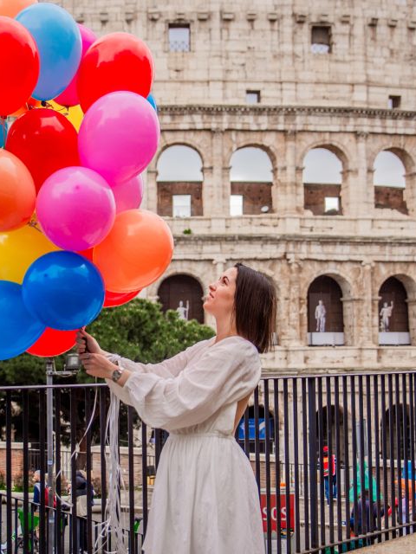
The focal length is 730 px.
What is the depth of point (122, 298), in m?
4.734
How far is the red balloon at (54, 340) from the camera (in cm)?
447.3
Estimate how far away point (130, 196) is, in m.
4.715
